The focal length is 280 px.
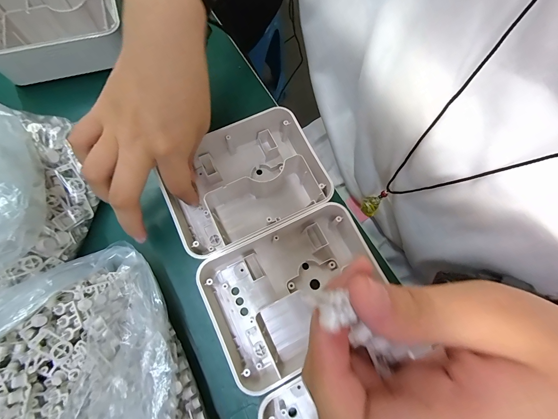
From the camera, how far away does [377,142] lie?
0.225m

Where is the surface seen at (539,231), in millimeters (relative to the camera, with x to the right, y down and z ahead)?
(145, 13, 155)

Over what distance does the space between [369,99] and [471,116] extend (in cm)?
7.1

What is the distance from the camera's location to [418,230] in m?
0.229

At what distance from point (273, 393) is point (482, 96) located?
222 mm

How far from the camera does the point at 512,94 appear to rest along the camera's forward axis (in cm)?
14.9

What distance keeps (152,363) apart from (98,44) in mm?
285

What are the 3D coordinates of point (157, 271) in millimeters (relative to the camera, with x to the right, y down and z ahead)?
(-106, 54, 243)

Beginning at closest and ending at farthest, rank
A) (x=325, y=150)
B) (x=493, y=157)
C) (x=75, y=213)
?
(x=493, y=157) → (x=75, y=213) → (x=325, y=150)

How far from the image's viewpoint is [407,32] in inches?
6.75

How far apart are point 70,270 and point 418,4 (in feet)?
0.939

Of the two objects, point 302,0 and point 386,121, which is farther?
point 302,0

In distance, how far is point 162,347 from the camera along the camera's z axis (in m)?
0.179

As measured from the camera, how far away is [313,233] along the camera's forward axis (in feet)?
0.837

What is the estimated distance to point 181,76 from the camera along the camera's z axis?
183 mm

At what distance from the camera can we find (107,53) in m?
0.276

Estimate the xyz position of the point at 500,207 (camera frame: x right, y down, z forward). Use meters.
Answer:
(0.132, -0.001, 0.166)

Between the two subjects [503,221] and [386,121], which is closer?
[503,221]

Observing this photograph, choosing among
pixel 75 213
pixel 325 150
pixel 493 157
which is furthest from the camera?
pixel 325 150

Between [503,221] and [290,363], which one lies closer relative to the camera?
[503,221]

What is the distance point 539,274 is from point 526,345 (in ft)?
0.402

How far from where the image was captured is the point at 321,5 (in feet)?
0.795

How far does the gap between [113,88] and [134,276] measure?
13.0 centimetres
